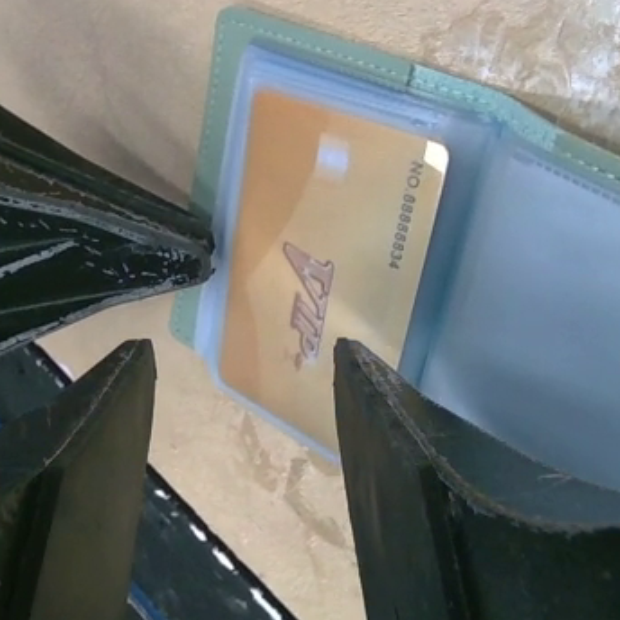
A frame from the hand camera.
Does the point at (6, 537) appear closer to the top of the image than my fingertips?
No
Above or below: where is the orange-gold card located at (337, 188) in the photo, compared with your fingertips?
Above
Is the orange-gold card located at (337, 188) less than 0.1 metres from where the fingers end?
Yes
